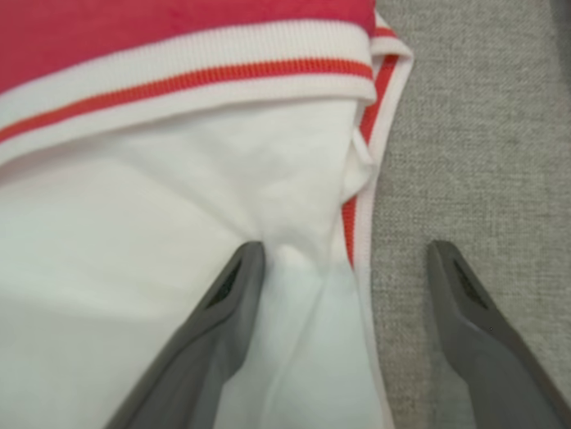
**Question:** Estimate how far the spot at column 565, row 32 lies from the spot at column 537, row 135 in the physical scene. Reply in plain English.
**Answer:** My estimate is 3.1 centimetres.

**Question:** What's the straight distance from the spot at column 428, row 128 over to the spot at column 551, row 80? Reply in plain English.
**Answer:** 3.5 centimetres or so.

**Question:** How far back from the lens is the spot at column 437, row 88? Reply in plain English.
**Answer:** Its depth is about 10.1 centimetres.

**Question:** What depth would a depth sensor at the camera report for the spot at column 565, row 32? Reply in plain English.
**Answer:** The depth is 9.8 centimetres.

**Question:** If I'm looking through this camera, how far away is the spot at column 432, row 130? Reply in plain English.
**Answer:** About 9.9 centimetres from the camera.

